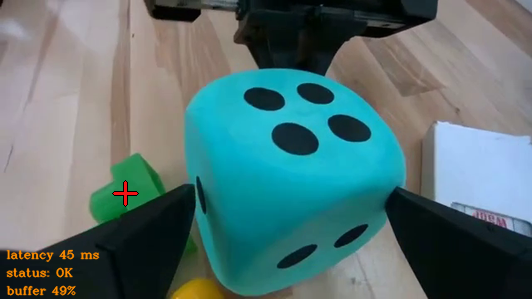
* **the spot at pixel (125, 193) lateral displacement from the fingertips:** 9 cm to the left
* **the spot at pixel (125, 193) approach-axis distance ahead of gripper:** 4 cm
